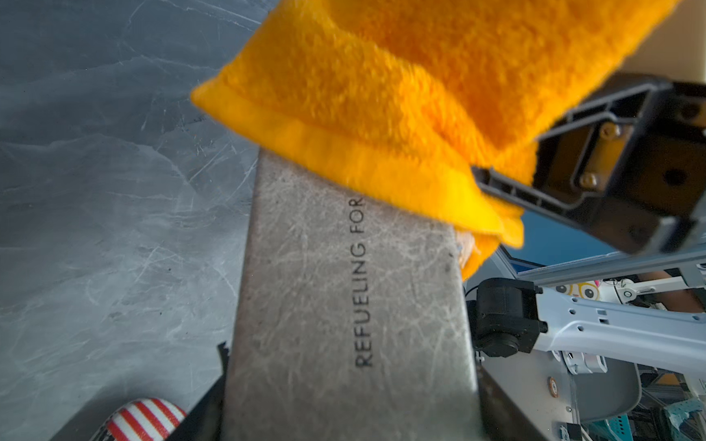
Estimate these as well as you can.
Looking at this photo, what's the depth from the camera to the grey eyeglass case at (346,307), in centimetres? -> 7.6 cm.
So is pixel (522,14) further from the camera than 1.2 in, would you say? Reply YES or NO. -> YES.
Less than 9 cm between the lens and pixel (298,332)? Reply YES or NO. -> YES.
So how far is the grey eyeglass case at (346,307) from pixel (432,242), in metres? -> 0.031 m.
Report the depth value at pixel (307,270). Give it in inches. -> 3.1 in.
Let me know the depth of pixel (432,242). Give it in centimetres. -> 8.2 cm.
